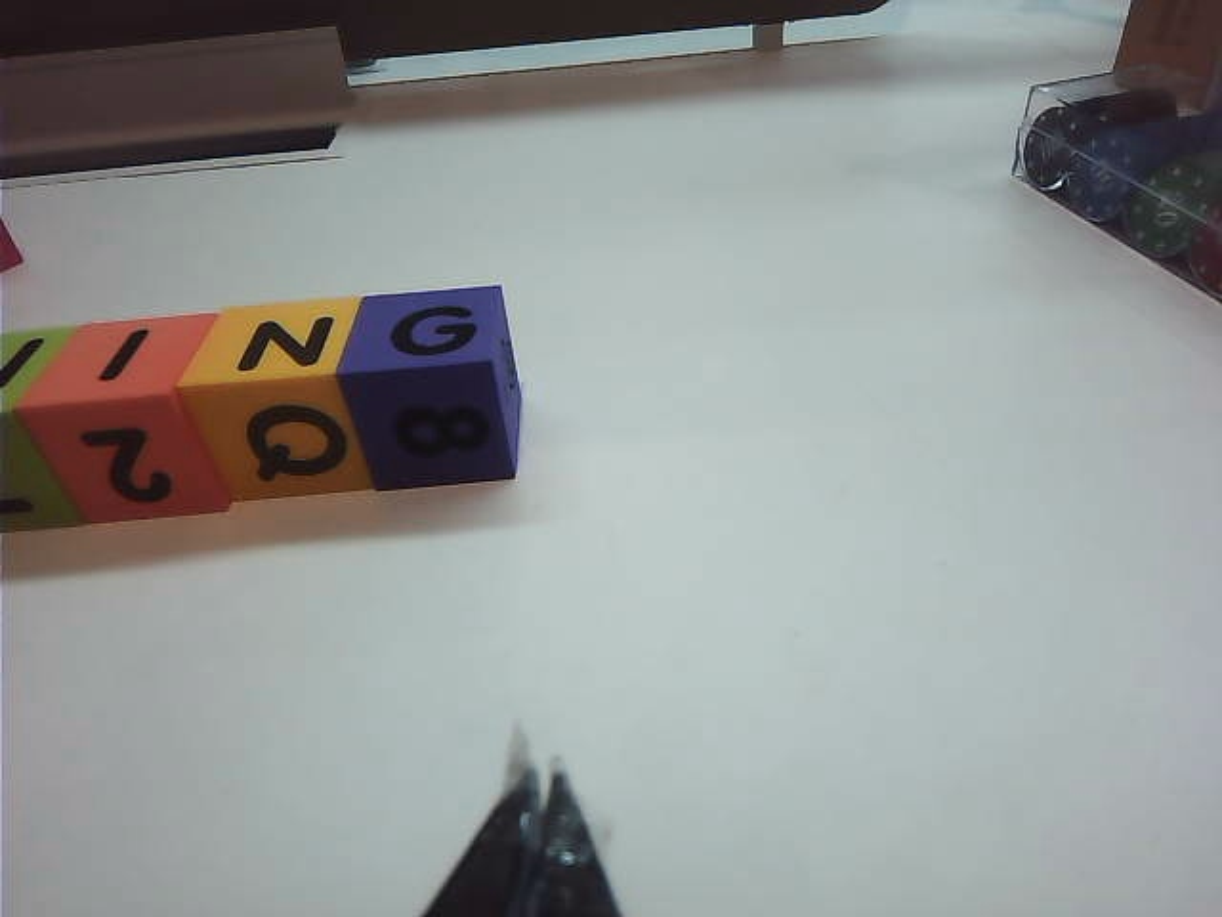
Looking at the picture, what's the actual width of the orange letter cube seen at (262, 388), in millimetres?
52 millimeters

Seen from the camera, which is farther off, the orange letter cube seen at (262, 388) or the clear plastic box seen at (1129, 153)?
the clear plastic box

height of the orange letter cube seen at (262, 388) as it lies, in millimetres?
53 millimeters

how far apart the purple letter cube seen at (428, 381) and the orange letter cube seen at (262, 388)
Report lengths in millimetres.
55 millimeters

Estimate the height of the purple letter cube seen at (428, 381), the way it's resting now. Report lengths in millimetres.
53 millimeters

